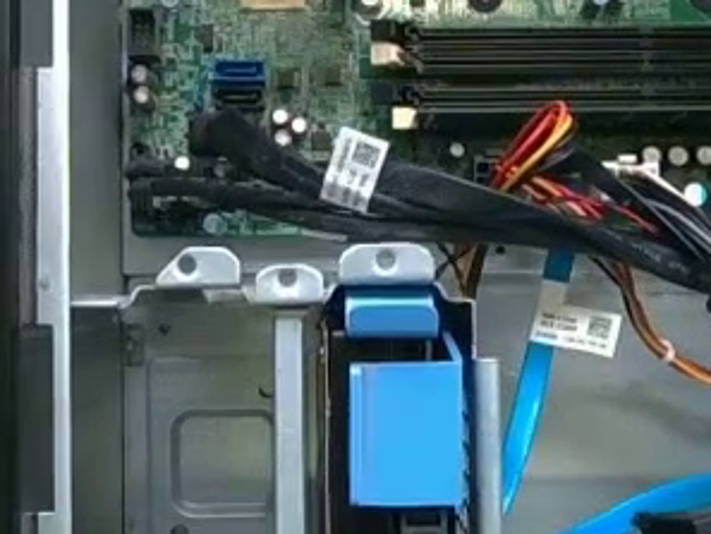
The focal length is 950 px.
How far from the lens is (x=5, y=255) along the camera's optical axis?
6.16 inches

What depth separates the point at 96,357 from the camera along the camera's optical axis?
0.290 metres

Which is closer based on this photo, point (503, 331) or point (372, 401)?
point (372, 401)

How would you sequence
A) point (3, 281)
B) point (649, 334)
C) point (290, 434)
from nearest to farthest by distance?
1. point (3, 281)
2. point (290, 434)
3. point (649, 334)

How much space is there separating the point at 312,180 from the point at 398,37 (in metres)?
0.077

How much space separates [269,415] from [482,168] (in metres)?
0.111

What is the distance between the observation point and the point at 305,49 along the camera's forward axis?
0.316 meters

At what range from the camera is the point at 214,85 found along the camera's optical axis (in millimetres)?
310

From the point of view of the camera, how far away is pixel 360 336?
0.176 m

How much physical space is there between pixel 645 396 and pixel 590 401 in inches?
0.77

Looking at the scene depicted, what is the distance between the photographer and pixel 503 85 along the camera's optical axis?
12.30 inches

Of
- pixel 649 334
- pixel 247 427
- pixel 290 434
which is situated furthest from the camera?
pixel 247 427

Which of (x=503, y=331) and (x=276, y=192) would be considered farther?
(x=503, y=331)

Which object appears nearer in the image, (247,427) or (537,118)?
(537,118)

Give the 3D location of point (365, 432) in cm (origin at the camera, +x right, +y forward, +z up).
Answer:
(0.2, 17.4, -3.0)

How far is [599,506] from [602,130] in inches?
5.11

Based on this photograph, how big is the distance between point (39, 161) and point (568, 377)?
221 millimetres

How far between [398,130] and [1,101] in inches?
6.87

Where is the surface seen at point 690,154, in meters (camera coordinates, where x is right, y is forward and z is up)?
(0.111, 0.315, 0.037)

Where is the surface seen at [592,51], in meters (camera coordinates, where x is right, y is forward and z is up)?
(0.078, 0.313, 0.071)

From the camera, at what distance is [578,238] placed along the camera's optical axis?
0.256 metres

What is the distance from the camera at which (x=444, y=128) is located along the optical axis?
0.304 meters

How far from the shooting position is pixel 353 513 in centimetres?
17.8
